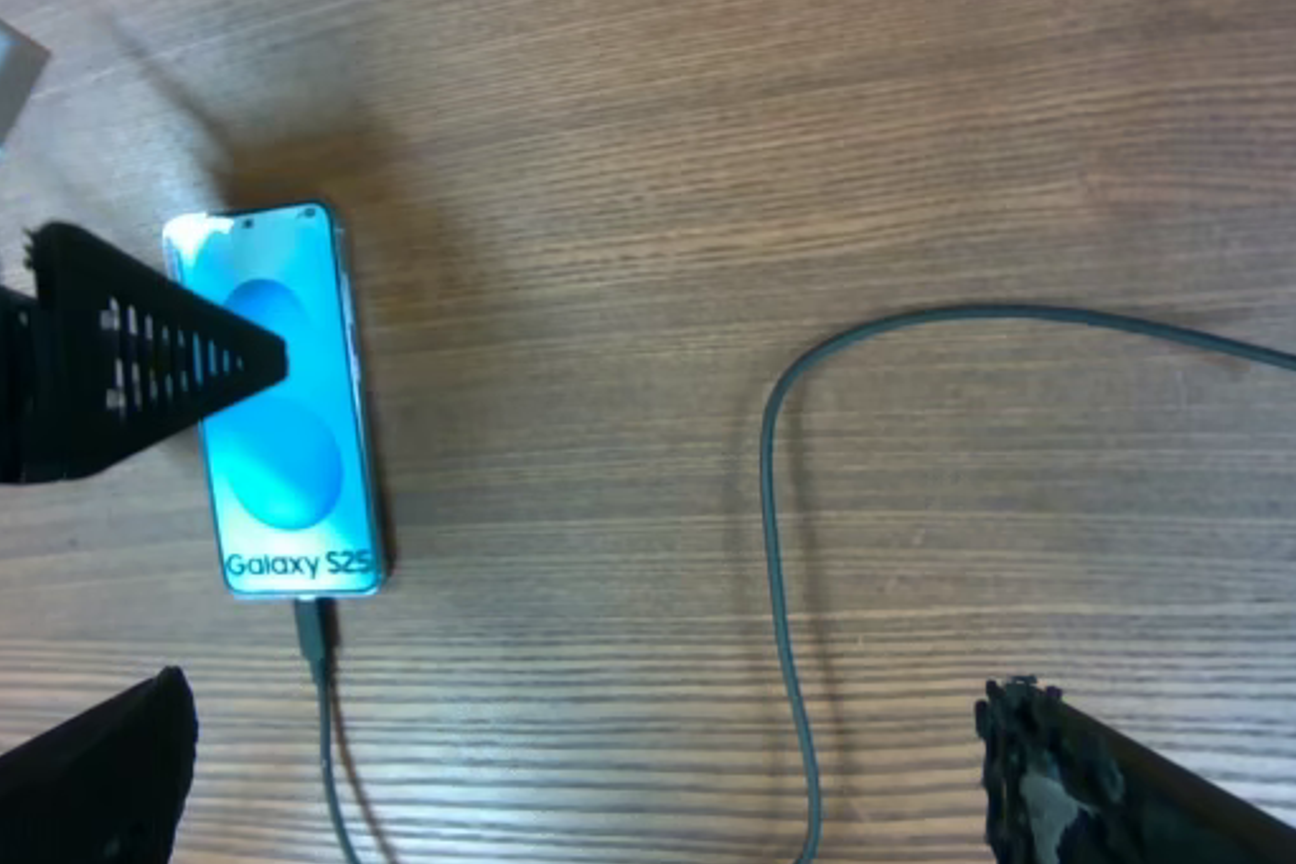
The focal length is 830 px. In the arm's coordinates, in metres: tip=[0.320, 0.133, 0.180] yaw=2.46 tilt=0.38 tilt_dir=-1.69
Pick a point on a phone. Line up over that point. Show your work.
Phone: pixel (257, 260)
Going straight down, the gripper lands at: (712, 464)
Gap right in the picture: about -0.165 m
Gap up in the picture: about 0.071 m
Picture right, in the arm's axes = (cos(yaw), sin(yaw)) = (cos(2.46), sin(2.46)) = (-0.777, 0.630)
Picture up, in the arm's axes = (-sin(yaw), cos(yaw)) = (-0.630, -0.777)
Move = gap right * picture right + gap up * picture up = -0.165 * (-0.777, 0.630) + 0.071 * (-0.630, -0.777) = (0.083, -0.159) m
New position = tip + move = (0.320, 0.133) + (0.083, -0.159) = (0.403, -0.026) m
Length of the move = sqrt(0.083^2 + (-0.159)^2) = 0.179 m
Lined up already (within 0.02 m)? 0.179 >= 0.02, so no
